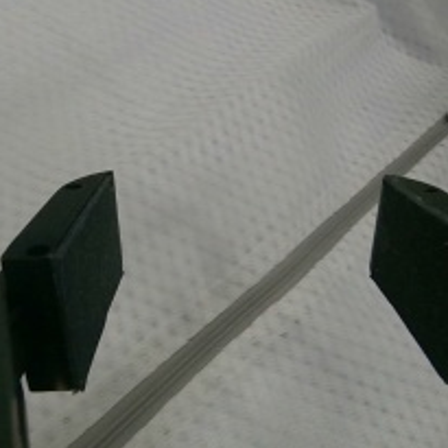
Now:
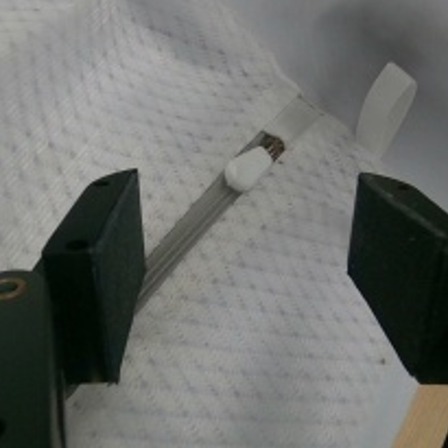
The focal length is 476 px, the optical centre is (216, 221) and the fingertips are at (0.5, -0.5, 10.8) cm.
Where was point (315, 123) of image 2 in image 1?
out of view
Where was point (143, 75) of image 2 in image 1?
[389, 62]
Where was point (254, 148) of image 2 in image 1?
out of view
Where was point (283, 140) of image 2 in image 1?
out of view
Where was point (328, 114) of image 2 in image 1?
out of view
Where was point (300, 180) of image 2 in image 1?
out of view
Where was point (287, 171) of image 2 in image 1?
out of view
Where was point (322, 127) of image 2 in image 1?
out of view
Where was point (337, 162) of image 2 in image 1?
out of view
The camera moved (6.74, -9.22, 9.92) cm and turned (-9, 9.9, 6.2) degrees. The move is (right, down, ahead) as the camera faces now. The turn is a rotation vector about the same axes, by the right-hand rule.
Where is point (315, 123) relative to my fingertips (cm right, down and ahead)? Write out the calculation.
In image 1: out of view, so can't triangulate
Estimated depth ≈ 18.0 cm
Right of the camera = (x − centre x) × depth / focal length = (315 − 216) × 18.0 / 476 = 3.7 cm
Down from the camera = (y − centre y) × depth / focal length = (123 − 221) × 18.0 / 476 = -3.7 cm
Offset = (right, down, depth) − fingertips = (3.7, -3.7, 18.0) − (0.5, -0.5, 10.8) = (3.2, -3.2, 7.2) cm
Between the fingers? no
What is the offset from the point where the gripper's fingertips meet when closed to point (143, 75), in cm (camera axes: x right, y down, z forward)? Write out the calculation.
In image 1: (389, 62)
Lens distortion: small
With the camera's turn undone = (389, 62) rotated by (9, -9.9, -6.2) degrees = (287, -31)
Disparity in x = 287 − 143 = 144 px
Pixels from centre = 287 − 216 = 71 px
Depth = (focal length × move right − pixels from centre × move ahead) / disparity = (476 × 6.74 − 71 × 9.92) / 144 = (3208.24 − 704.32) / 144 = 2503.92 / 144 = 17.4 cm
Right of the camera = (x − centre x) × depth / focal length = (143 − 216) × 17.4 / 476 = -2.7 cm
Down from the camera = (y − centre y) × depth / focal length = (75 − 221) × 17.4 / 476 = -5.3 cm
Offset = (right, down, depth) − fingertips = (-2.7, -5.3, 17.4) − (0.5, -0.5, 10.8) = (-3.2, -4.8, 6.6) cm
Between the fingers? no
